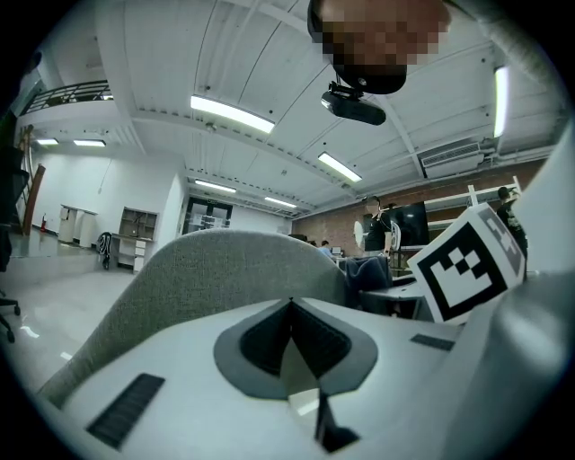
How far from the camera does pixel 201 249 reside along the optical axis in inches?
5.93

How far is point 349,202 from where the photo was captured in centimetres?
420.3

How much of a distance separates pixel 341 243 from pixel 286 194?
104.36 inches

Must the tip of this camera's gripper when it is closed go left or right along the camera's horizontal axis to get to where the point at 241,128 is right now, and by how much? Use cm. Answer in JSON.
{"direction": "left", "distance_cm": 86.7}

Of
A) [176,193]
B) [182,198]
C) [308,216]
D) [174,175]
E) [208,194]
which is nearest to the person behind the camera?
[174,175]

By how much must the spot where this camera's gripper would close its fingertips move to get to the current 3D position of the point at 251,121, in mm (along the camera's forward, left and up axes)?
(1425, 518, 1554)

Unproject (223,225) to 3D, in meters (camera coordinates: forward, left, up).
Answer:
(4.845, 2.461, 0.175)

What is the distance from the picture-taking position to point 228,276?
0.158 m

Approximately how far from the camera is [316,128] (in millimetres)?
1990

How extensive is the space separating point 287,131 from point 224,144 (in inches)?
54.81

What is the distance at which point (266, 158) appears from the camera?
2.954 metres

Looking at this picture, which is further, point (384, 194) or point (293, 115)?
point (384, 194)

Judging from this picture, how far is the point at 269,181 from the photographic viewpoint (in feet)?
13.212

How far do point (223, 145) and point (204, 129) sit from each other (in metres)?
0.675

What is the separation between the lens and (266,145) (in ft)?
8.044

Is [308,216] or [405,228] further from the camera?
[308,216]

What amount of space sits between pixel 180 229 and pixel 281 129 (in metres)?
4.617

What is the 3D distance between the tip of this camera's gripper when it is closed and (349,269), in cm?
12.6

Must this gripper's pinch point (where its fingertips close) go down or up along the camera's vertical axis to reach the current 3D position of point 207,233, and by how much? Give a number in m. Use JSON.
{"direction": "up", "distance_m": 0.050}

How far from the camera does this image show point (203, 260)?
0.148 m

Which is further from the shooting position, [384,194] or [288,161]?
[384,194]

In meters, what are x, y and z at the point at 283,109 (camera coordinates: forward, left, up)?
(1.669, 0.073, 1.869)

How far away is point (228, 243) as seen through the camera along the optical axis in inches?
6.79

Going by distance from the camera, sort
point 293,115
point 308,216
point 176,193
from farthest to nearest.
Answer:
point 308,216 → point 176,193 → point 293,115

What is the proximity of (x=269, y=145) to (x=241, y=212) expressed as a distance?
3033 millimetres

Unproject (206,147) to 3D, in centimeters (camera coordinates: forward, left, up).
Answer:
(253.2, 187.0, 189.3)

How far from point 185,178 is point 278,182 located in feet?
9.812
